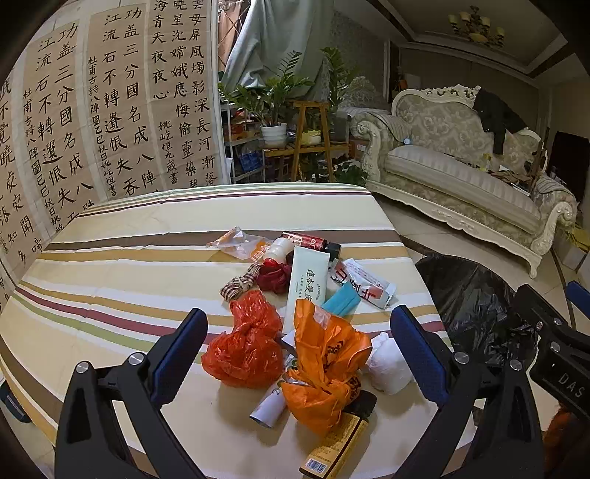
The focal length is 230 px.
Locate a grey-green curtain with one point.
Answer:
[273, 41]

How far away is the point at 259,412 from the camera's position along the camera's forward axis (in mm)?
116

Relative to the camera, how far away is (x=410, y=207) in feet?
5.385

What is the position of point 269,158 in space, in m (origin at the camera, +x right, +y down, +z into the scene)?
(-0.209, -0.641, 1.522)

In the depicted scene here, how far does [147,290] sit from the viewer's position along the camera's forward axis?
219 millimetres

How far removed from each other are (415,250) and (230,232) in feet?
4.134

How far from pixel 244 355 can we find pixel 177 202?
14.61 inches

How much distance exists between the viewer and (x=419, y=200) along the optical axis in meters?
1.421

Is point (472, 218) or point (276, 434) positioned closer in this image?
point (276, 434)

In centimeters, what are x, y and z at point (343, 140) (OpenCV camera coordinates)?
(28.9, -68.9, 130.7)

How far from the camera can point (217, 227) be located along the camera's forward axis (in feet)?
1.046

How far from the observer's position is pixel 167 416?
0.116 m

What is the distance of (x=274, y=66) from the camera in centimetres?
114.4

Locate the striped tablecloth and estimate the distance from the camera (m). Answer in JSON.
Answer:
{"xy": [121, 264], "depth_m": 0.251}

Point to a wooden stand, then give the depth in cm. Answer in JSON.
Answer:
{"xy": [310, 143], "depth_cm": 121.7}

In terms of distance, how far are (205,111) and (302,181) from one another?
29.92 inches

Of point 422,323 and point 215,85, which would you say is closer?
point 422,323

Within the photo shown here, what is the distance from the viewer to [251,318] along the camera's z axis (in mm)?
160

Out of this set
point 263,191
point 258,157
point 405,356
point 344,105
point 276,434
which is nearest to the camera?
point 405,356

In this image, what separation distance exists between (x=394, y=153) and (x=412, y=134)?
0.602 meters
